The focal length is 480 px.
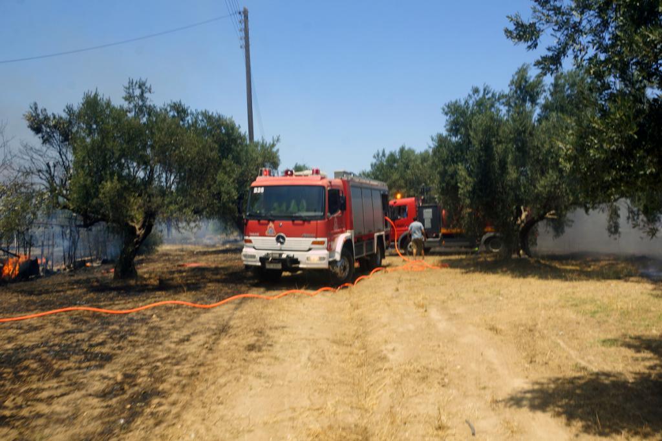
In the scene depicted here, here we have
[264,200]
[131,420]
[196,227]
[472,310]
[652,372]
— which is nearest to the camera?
[131,420]

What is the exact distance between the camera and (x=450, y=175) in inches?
678

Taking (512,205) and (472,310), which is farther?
(512,205)

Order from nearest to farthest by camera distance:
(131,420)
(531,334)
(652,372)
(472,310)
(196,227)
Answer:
(131,420), (652,372), (531,334), (472,310), (196,227)

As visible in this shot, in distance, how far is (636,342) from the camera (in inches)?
260

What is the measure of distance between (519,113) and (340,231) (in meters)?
7.21

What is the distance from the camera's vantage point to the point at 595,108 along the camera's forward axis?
16.2 ft

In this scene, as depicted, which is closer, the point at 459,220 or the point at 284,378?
the point at 284,378

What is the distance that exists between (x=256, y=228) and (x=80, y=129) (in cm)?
614

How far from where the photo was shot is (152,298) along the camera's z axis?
1162cm

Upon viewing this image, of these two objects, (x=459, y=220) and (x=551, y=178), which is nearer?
(x=551, y=178)

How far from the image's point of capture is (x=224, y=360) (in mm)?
6461

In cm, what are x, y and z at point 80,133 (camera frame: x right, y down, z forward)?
(-716, -250, 1378)

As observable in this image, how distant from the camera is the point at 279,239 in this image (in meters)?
12.5

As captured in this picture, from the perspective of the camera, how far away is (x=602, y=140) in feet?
14.4

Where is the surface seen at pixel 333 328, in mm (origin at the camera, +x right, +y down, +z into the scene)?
(41, 1946, 8633)

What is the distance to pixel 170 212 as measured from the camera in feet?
44.9

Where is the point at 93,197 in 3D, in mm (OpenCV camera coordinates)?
(-6521, -639, 13227)

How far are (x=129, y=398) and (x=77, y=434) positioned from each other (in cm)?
86

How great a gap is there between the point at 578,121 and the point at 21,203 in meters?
13.4

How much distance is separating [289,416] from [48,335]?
507 centimetres

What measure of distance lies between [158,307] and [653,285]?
38.0 ft

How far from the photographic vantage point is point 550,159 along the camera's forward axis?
13.5 meters
